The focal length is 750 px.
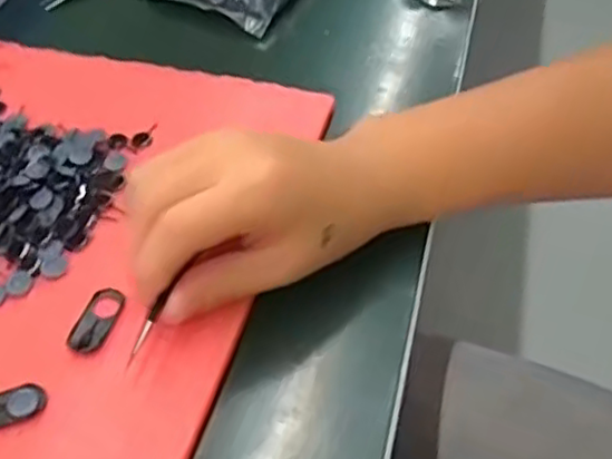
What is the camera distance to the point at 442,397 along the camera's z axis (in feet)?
1.29

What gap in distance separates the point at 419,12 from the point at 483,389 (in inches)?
8.59

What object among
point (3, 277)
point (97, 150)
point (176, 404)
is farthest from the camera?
point (97, 150)

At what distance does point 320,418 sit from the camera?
27.8cm

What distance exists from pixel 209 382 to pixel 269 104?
166mm

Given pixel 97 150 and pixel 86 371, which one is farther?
pixel 97 150

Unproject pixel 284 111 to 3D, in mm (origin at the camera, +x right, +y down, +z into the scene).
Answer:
(-11, -60, 381)

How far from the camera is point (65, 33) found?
486 millimetres

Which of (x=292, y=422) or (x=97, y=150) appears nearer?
(x=292, y=422)

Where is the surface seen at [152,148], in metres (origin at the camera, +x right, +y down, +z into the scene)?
(-0.075, -0.040, 0.363)

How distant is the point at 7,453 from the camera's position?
0.825ft

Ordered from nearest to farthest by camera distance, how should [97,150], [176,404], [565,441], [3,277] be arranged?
[176,404], [3,277], [97,150], [565,441]

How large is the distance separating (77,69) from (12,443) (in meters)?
0.22

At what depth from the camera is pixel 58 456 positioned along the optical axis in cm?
25.2

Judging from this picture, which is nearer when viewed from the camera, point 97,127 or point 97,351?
point 97,351

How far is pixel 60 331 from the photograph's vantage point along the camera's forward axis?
0.28m

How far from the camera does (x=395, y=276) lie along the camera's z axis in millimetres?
323

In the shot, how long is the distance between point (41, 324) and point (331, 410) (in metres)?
0.12

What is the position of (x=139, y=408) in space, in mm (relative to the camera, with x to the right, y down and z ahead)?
(-58, 62, 263)

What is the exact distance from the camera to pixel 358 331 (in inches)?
12.10

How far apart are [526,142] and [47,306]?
0.21 meters

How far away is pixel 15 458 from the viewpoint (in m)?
0.25

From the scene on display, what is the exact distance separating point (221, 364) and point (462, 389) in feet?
0.56
